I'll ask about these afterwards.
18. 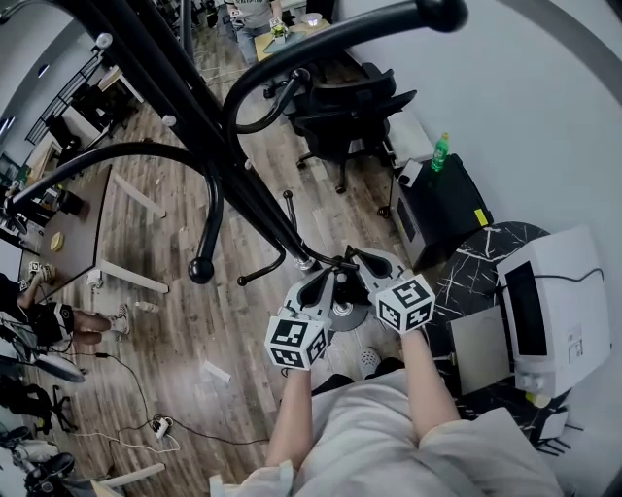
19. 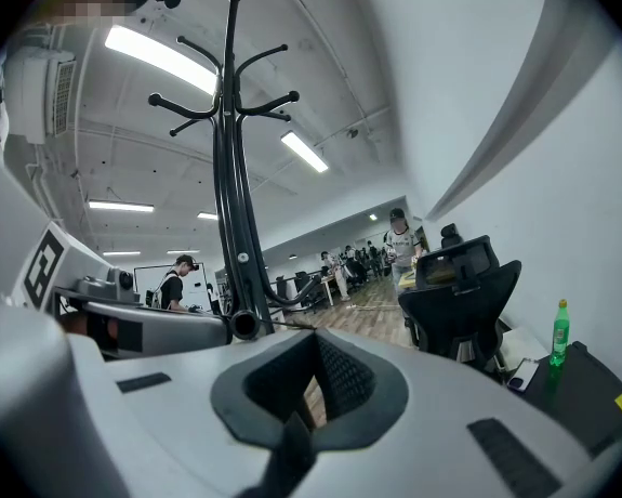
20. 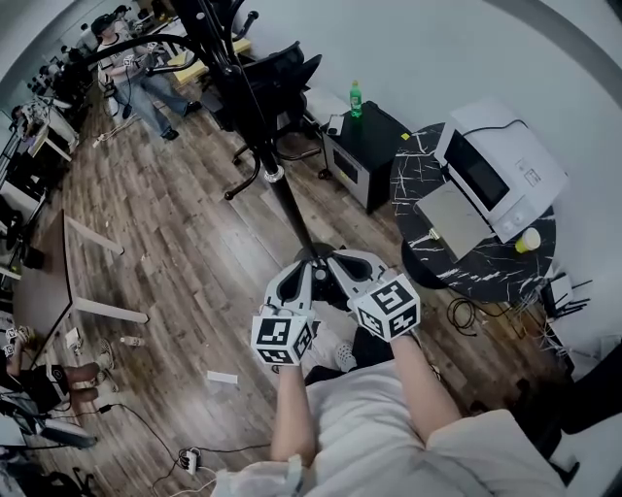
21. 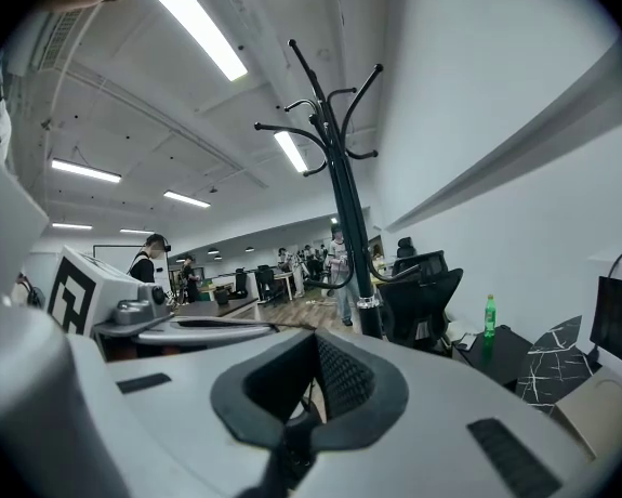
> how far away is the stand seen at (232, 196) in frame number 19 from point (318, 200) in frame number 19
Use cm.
404
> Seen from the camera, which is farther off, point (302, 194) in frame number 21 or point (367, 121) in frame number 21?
point (302, 194) in frame number 21
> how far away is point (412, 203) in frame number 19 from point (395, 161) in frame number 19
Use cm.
100
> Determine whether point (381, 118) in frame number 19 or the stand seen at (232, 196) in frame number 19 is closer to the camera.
stand seen at (232, 196) in frame number 19
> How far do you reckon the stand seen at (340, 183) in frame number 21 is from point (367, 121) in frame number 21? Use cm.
269
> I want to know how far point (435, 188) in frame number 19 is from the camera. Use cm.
165
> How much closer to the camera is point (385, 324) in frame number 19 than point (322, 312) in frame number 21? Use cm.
92
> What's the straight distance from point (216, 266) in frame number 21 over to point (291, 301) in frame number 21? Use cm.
281
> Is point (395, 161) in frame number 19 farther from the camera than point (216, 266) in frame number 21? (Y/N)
N
